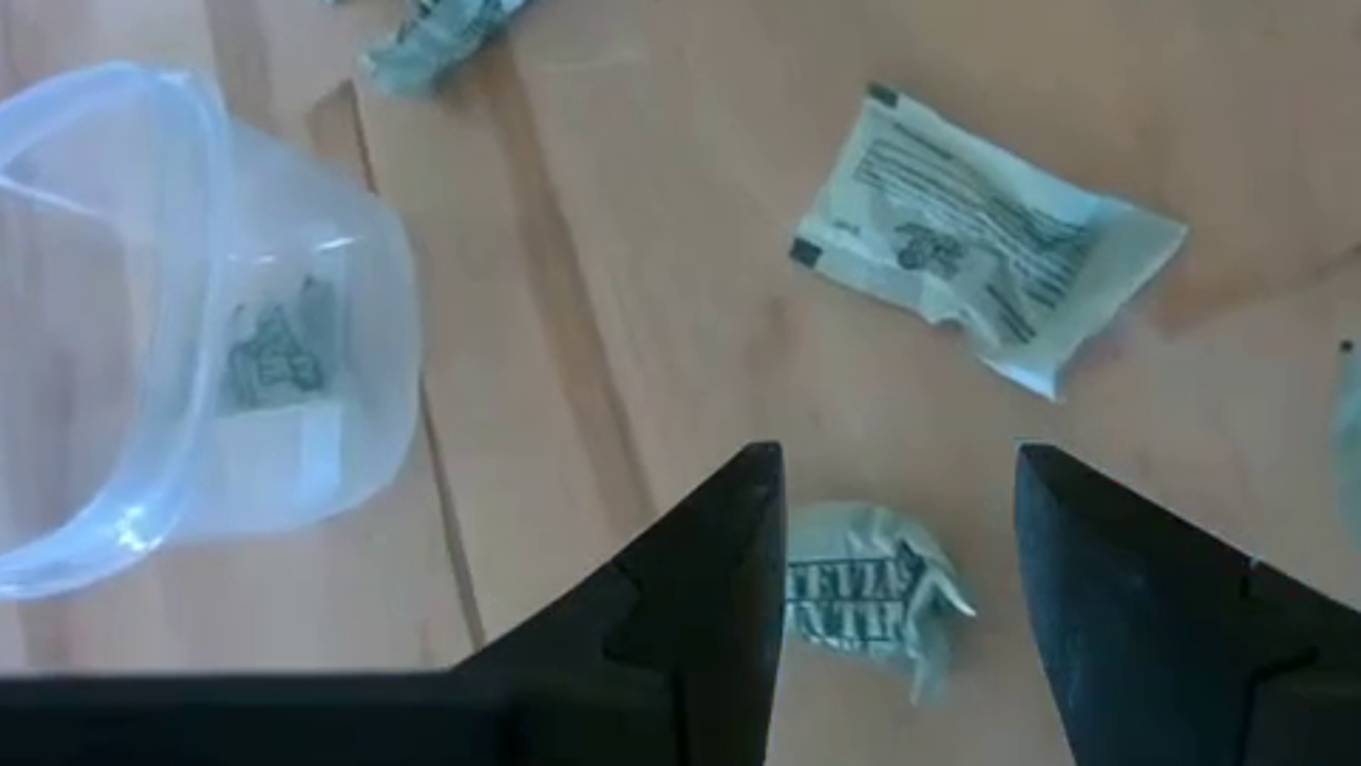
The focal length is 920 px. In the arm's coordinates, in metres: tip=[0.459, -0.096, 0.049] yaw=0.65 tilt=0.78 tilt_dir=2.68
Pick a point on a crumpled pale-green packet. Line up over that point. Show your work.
Crumpled pale-green packet: at (863, 600)
Where the gripper would land: (974, 514)
Error right in the image ~ -0.015 m
Error up in the image ~ -0.012 m
Image right, in the arm's axes = (cos(yaw), sin(yaw)) = (cos(0.65), sin(0.65)) = (0.796, 0.605)
Image up, in the arm's axes = (-sin(yaw), cos(yaw)) = (-0.605, 0.796)
Move = error right * image right + error up * image up = -0.015 * (0.796, 0.605) + (-0.012) * (-0.605, 0.796) = (-0.005, -0.019) m
Target = tip + move = (0.459, -0.096) + (-0.005, -0.019) = (0.454, -0.115) m
Length of the move = sqrt((-0.005)**2 + (-0.019)**2) = 0.01965 m
Lined up before moving (within 0.02 m)? 0.01965 < 0.02, so yes
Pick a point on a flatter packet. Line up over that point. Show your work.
Flatter packet: at (982, 239)
Where the gripper would land: (974, 514)
Error right in the image ~ 0.006 m
Error up in the image ~ 0.041 m
Image right, in the arm's axes = (cos(yaw), sin(yaw)) = (cos(0.65), sin(0.65)) = (0.796, 0.605)
Image up, in the arm's axes = (-sin(yaw), cos(yaw)) = (-0.605, 0.796)
Move = error right * image right + error up * image up = 0.006 * (0.796, 0.605) + 0.041 * (-0.605, 0.796) = (-0.020, 0.036) m
Target = tip + move = (0.459, -0.096) + (-0.020, 0.036) = (0.439, -0.060) m
Length of the move = sqrt((-0.020)**2 + 0.036**2) = 0.041 m
Lined up before moving (within 0.02 m)? 0.041 >= 0.02, so no
